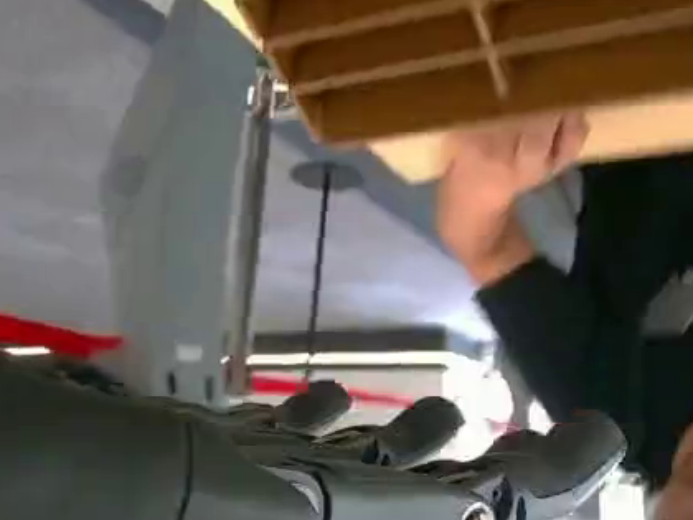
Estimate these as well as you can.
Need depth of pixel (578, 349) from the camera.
about 30.7 in
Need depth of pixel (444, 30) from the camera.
about 12.3 in
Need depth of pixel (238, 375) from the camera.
about 76.4 in
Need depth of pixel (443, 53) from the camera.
about 12.3 in
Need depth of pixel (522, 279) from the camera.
about 30.7 in
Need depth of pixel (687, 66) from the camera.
about 11.2 in
